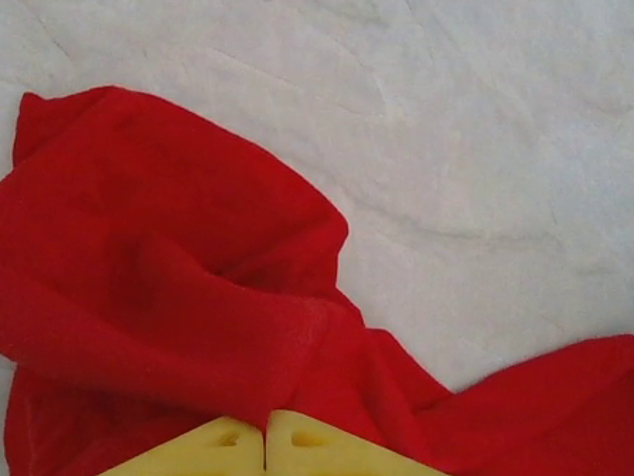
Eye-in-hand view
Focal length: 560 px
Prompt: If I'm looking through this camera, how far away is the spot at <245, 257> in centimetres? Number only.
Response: 25.4

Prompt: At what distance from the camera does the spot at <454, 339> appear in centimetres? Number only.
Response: 37.0

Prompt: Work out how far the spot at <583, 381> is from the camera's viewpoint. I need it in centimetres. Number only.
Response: 39.9

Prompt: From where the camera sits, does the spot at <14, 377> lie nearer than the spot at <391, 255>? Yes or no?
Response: yes

